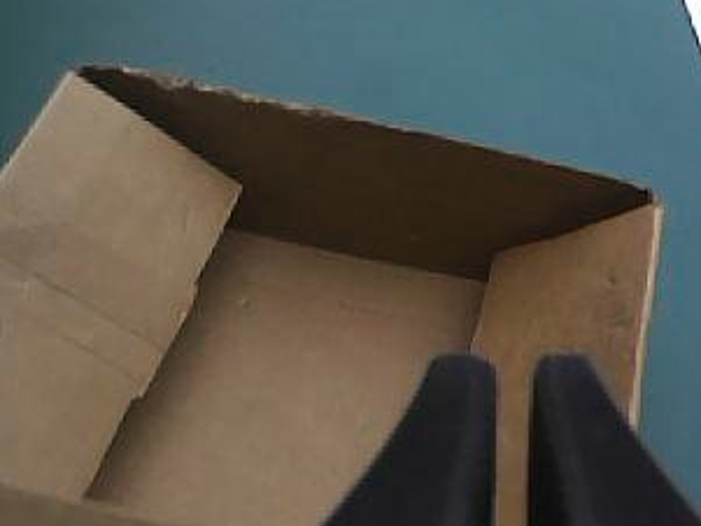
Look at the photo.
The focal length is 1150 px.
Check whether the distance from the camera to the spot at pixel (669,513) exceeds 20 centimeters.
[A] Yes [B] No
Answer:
[B] No
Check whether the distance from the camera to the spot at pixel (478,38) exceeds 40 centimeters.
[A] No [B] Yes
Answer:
[B] Yes
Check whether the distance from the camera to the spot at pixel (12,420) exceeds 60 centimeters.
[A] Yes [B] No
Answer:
[B] No
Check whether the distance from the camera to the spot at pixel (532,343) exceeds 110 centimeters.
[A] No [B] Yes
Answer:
[A] No
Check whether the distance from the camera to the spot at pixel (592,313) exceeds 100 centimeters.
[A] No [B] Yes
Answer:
[A] No
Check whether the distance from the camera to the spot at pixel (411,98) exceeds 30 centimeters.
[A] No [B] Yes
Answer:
[B] Yes
